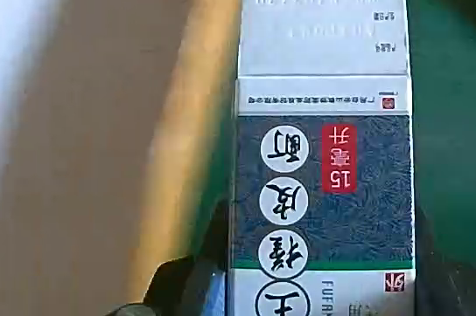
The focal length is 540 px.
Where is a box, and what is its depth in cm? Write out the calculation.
Location: (324, 146)
Opposite edges: (233, 200), (413, 200)
Size in the image = 413 - 233 = 180 px
Physical size ≈ 3.2 cm
Distance from the camera = focal length · physical size / size in the image = 540 · 3.2 / 180 = 9.6 cm
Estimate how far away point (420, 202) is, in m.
0.206
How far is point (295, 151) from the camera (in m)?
0.097
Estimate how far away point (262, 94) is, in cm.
10.1
